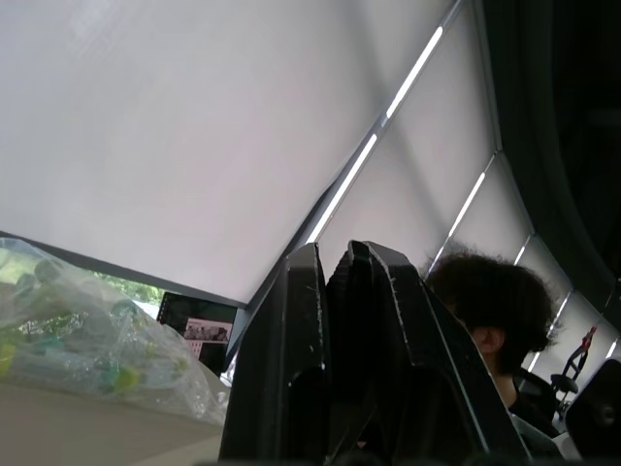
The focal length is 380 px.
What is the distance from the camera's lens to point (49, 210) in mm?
767

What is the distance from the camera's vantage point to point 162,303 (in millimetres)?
917

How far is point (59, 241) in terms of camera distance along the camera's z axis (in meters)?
0.803

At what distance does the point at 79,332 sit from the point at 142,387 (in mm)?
105

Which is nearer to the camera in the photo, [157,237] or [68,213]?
[68,213]

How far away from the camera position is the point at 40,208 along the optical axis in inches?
29.57

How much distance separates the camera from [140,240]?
99.3cm

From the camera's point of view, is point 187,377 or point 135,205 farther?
point 135,205

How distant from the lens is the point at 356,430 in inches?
2.94

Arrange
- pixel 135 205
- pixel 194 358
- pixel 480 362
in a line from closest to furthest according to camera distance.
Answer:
pixel 480 362, pixel 194 358, pixel 135 205

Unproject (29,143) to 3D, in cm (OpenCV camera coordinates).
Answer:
(-51.7, -15.7, 70.5)

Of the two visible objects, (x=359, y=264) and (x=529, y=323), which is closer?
(x=359, y=264)

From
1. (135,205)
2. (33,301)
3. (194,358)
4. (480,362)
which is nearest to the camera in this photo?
(480,362)

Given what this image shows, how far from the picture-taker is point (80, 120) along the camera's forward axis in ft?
2.519

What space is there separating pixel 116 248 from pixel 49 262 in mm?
426

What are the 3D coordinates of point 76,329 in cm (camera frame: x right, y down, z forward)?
(-28.7, 12.4, 46.9)

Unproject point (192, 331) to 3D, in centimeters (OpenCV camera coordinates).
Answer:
(-31.3, 27.2, 102.3)

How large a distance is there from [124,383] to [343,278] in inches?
19.35

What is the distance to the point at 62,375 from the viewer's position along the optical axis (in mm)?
419

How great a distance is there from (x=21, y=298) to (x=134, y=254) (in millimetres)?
542

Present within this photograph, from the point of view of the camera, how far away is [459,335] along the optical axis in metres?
0.066

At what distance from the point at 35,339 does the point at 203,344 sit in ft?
2.213

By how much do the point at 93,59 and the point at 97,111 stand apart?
0.321 ft
